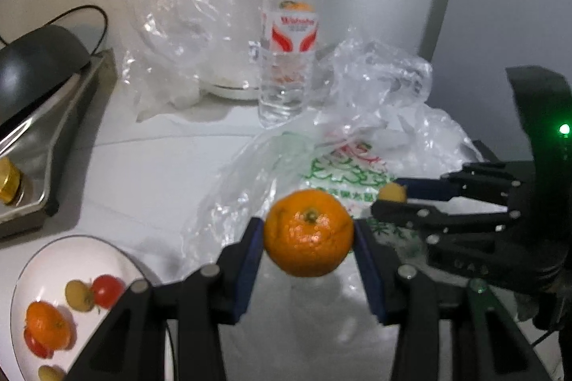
Comparing the mandarin at (309, 232) and the table at (149, 162), the more distant object is the table.
The mandarin at (309, 232) has a width of 42 mm.
